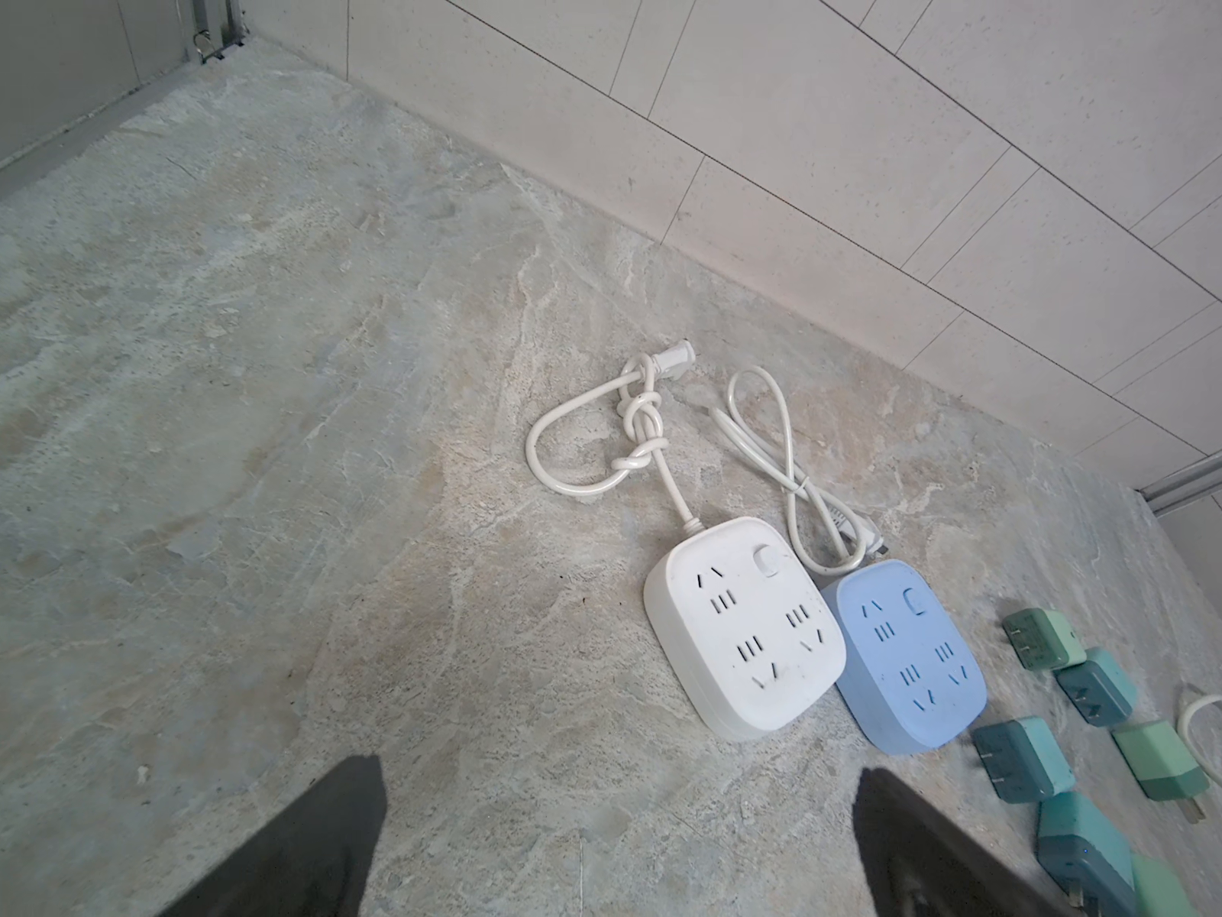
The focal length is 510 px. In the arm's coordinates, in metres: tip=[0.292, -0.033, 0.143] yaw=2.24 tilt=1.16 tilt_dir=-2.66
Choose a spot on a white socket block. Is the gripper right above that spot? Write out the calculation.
White socket block: at (745, 625)
Where the gripper would land: (466, 852)
Gap right in the picture ~ 0.119 m
Gap up in the picture ~ 0.091 m
Picture right, in the arm's axes = (cos(yaw), sin(yaw)) = (cos(2.24), sin(2.24)) = (-0.620, 0.784)
Picture up, in the arm's axes = (-sin(yaw), cos(yaw)) = (-0.784, -0.620)
Move = gap right * picture right + gap up * picture up = 0.119 * (-0.620, 0.784) + 0.091 * (-0.784, -0.620) = (-0.145, 0.037) m
New position = tip + move = (0.292, -0.033) + (-0.145, 0.037) = (0.147, 0.004) m
Distance to move = sqrt((-0.145)**2 + 0.037**2) = 0.150 m
Lined up (within 0.02 m)? 0.150 >= 0.02, so no
